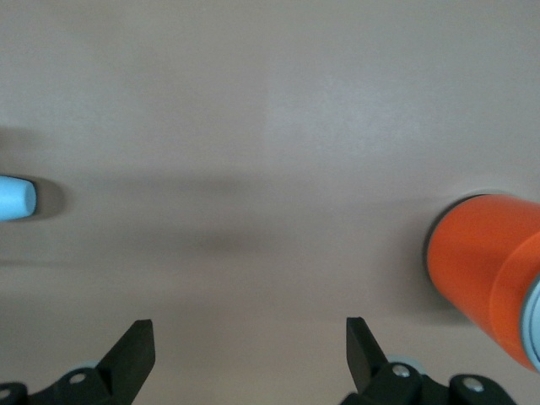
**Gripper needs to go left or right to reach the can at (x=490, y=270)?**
right

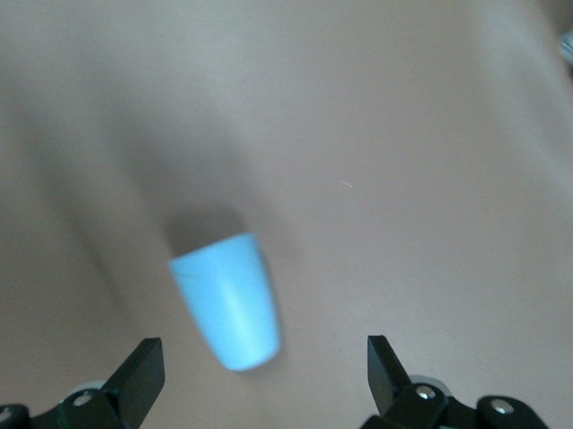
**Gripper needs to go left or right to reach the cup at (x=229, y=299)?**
left

